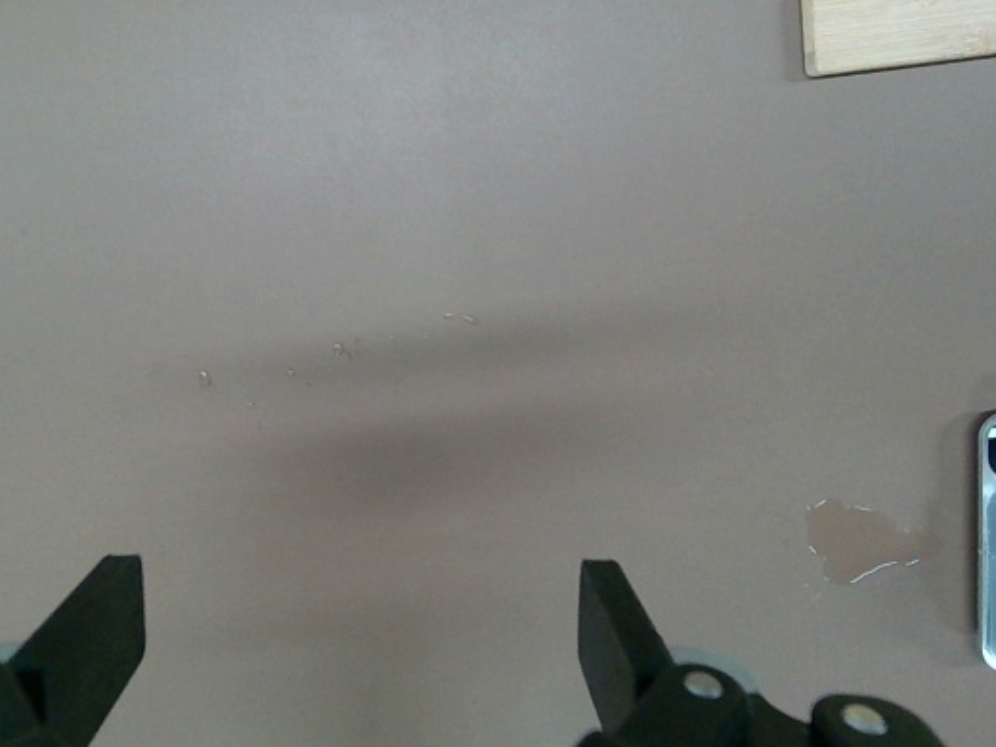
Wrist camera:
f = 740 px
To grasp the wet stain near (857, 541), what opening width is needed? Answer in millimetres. 56
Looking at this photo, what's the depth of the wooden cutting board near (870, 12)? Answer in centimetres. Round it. 50
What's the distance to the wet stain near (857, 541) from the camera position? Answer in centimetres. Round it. 56
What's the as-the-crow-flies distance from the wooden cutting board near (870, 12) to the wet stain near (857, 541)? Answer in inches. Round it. 15
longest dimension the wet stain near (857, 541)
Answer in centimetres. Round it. 9
